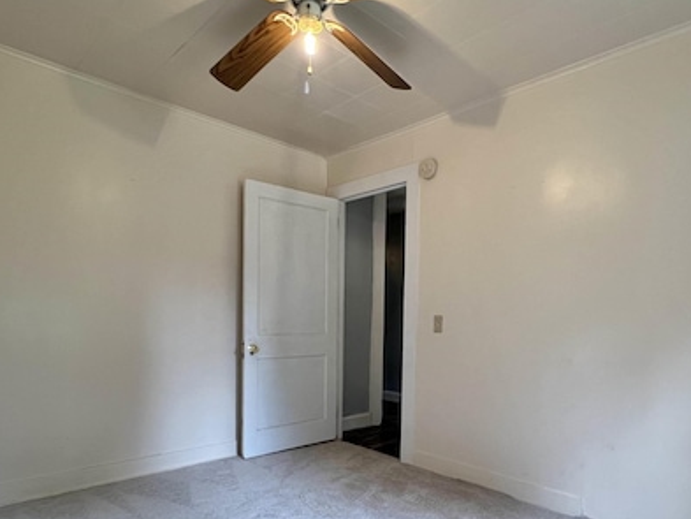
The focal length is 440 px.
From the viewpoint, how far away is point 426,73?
279 centimetres

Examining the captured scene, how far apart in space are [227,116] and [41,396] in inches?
89.0

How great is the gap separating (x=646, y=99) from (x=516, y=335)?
145cm

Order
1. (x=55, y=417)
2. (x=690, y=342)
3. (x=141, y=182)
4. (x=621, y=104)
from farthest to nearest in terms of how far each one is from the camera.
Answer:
1. (x=141, y=182)
2. (x=55, y=417)
3. (x=621, y=104)
4. (x=690, y=342)

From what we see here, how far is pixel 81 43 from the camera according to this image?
2.85 meters

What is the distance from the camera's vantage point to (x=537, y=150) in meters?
2.69

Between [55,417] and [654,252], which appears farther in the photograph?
[55,417]

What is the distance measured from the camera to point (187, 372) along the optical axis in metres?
3.38

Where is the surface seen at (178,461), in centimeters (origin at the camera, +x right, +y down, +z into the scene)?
(-119, 150, 322)

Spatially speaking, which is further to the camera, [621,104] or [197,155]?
[197,155]

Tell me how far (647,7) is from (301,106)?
2.13 meters

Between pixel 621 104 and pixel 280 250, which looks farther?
pixel 280 250

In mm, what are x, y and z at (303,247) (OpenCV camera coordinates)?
(-316, -66, 3876)

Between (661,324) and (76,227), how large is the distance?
3.48 m

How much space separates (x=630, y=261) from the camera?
2.17 meters

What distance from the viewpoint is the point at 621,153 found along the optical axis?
7.52 feet

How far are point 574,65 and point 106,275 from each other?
10.4ft

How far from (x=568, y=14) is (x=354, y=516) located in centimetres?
279

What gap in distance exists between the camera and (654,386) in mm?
1960

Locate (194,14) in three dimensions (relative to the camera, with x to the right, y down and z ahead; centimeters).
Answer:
(-70, -115, 248)

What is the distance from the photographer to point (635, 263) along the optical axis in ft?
7.03

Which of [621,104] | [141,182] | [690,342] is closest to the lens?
[690,342]

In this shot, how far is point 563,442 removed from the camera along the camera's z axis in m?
2.27
